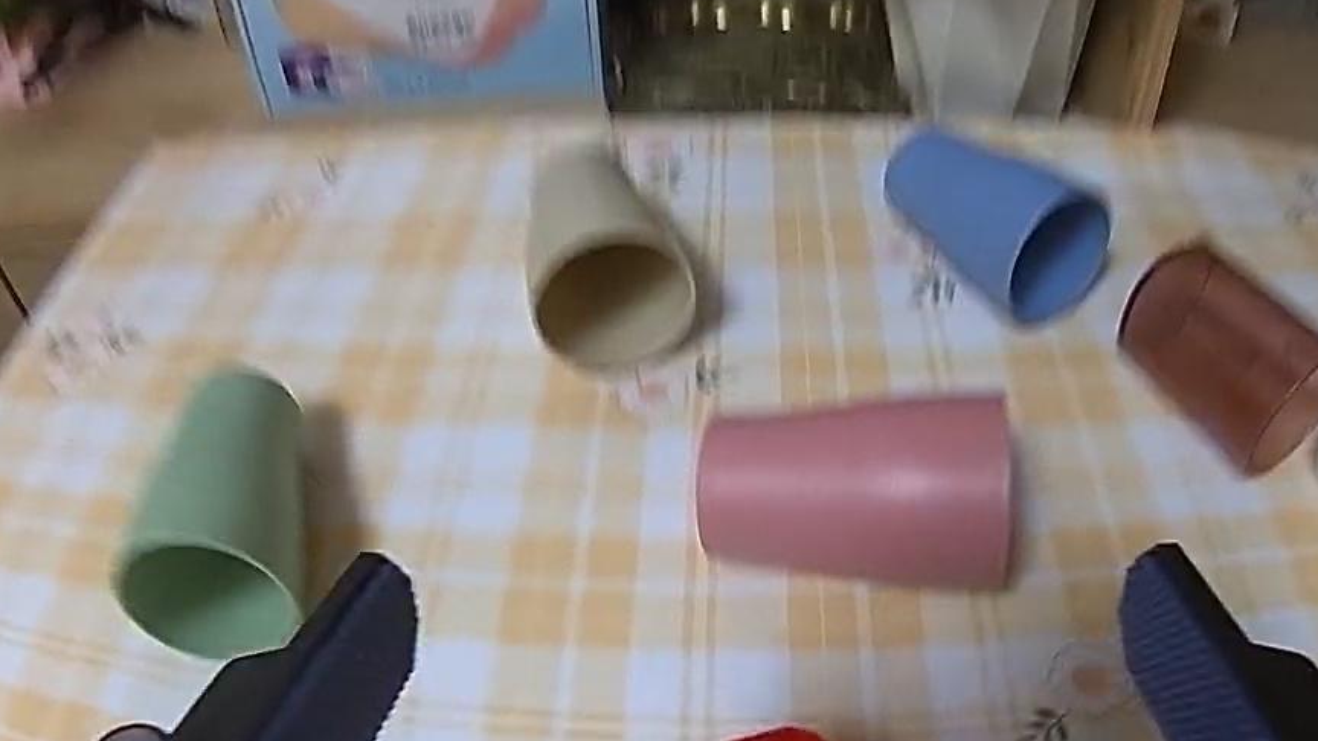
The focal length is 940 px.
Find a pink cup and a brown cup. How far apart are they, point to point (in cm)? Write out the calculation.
Pink cup: pixel (900, 494), depth ≈ 30.1 cm
Brown cup: pixel (1213, 336), depth ≈ 37.3 cm
Gap across the image ≈ 15.6 cm
Depth gap = 37.3 − 30.1 = 7.2 cm
Distance = √(gap across the image² + depth gap²) = √(15.6² + 7.2²) = 17.2 cm
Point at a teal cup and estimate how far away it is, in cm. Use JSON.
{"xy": [205, 577], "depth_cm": 31.1}
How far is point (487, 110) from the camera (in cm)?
65.7
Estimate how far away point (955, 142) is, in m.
0.465
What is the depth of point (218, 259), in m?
0.477
